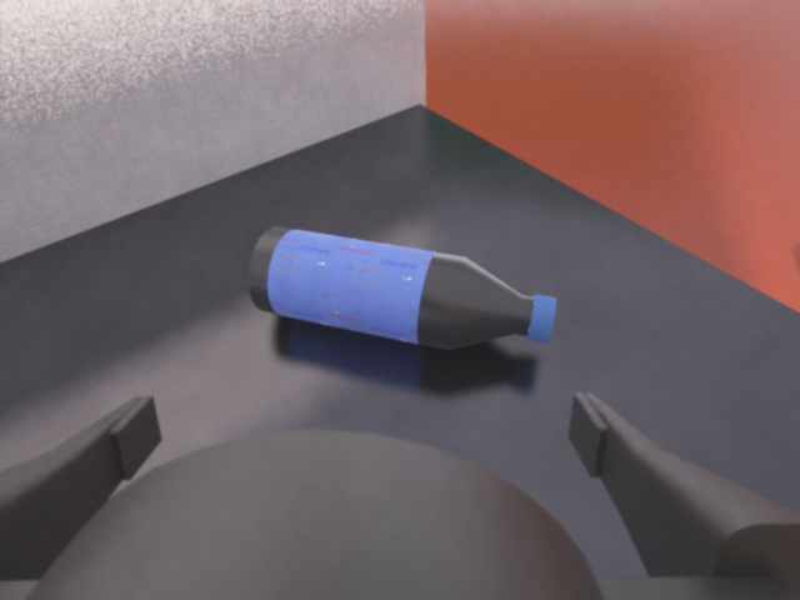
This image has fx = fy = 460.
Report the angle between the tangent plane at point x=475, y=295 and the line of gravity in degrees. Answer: 55
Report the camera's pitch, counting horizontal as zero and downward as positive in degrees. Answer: 47
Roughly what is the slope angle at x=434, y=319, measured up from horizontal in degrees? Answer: 65
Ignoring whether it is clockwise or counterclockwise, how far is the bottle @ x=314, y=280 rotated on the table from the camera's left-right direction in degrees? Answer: 17
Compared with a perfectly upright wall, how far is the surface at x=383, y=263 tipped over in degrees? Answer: 81
